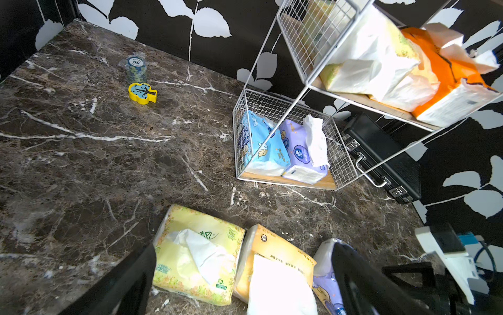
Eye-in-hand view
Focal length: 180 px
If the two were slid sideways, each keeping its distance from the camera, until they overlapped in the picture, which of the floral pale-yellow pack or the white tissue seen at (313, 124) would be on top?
The floral pale-yellow pack
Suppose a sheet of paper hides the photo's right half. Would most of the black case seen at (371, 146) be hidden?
Yes
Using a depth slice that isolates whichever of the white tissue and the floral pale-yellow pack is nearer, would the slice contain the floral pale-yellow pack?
Yes
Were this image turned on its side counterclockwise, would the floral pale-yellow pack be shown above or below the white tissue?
Below
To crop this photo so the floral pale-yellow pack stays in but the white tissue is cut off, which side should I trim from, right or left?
Right
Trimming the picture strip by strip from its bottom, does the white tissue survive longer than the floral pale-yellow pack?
Yes
